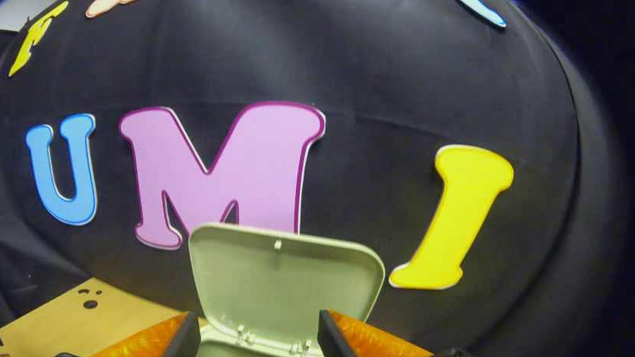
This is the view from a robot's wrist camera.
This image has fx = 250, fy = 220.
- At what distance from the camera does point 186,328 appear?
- Around 9.4 centimeters
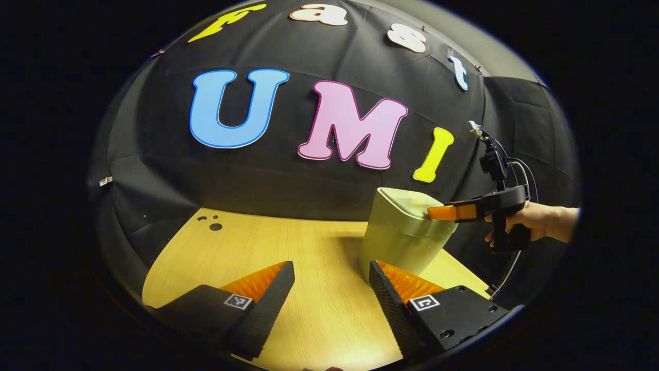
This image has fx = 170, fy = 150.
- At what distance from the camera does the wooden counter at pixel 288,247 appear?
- Around 51.5 centimeters
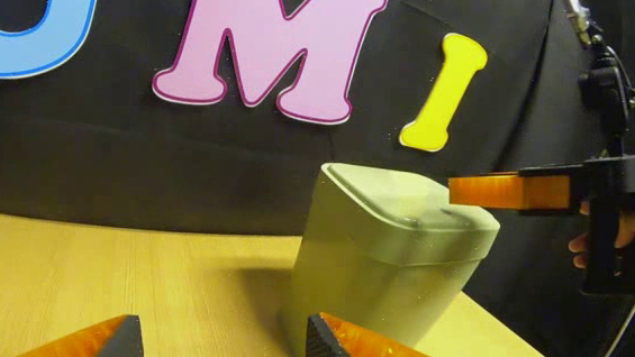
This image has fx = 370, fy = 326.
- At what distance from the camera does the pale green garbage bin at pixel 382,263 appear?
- Around 35.2 centimeters
